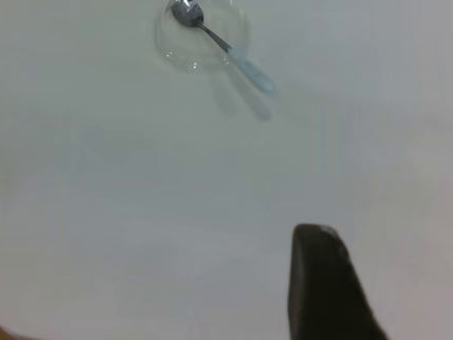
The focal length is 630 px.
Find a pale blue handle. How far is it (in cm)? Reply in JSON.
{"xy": [255, 74], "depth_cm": 54.9}
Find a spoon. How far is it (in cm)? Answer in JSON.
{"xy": [187, 11], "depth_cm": 57.7}
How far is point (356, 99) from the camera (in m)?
0.538
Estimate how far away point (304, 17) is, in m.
0.582
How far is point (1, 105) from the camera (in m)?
0.531
